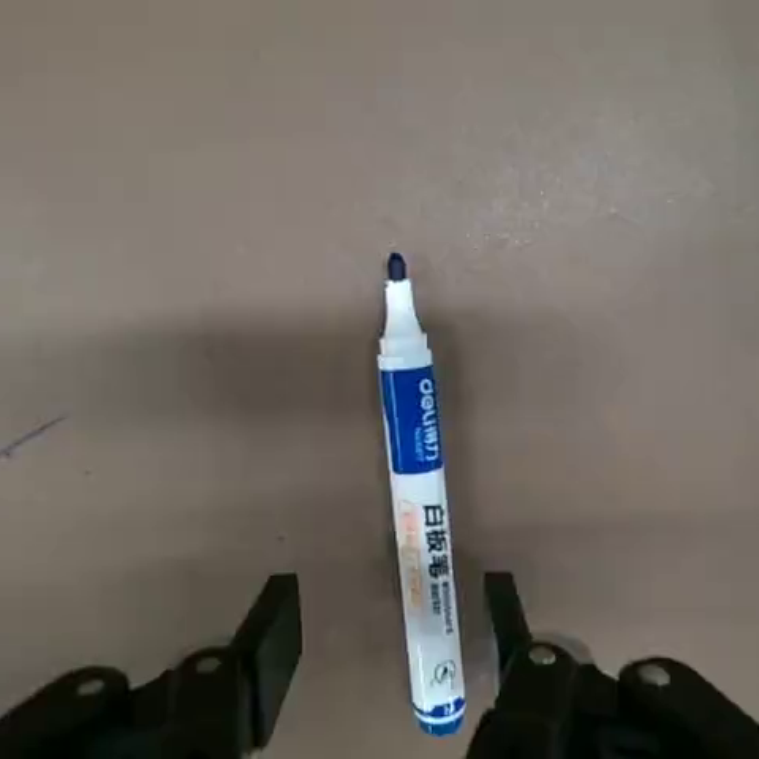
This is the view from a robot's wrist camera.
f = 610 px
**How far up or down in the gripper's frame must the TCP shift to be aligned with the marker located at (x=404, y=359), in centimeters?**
up 6

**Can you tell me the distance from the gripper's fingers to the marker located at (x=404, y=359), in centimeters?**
6

